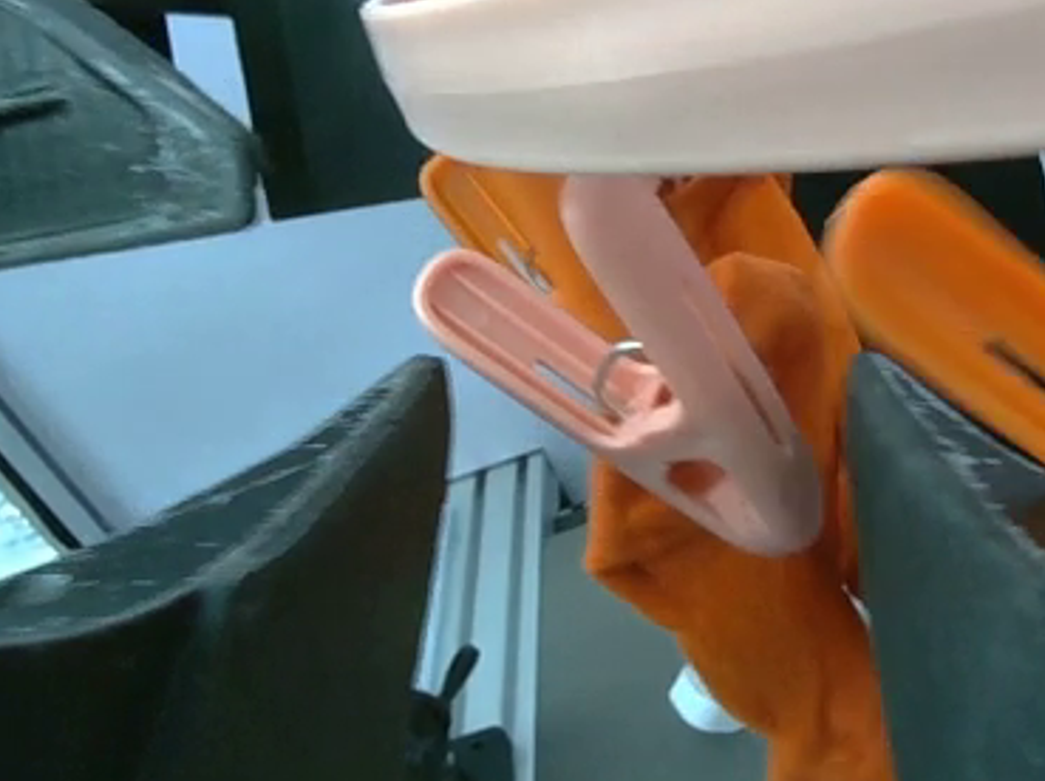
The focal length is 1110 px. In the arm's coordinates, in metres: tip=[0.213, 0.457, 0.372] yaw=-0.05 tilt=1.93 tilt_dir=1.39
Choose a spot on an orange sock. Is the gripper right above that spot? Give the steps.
Orange sock: pixel (763, 643)
Going straight down, the gripper lands at: (742, 596)
Gap right in the picture ~ 0.001 m
Gap up in the picture ~ -0.001 m
Picture right, in the arm's axes = (cos(yaw), sin(yaw)) = (cos(-0.05), sin(-0.05)) = (0.999, -0.050)
Picture up, in the arm's axes = (-sin(yaw), cos(yaw)) = (0.050, 0.999)
Move = gap right * picture right + gap up * picture up = 0.001 * (0.999, -0.050) + (-0.001) * (0.050, 0.999) = (0.001, -0.001) m
Goal = tip + move = (0.213, 0.457) + (0.001, -0.001) = (0.214, 0.456) m
Distance to move = sqrt(0.001**2 + (-0.001)**2) = 0.001 m
Lined up (within 0.02 m)? 0.001 < 0.02, so yes
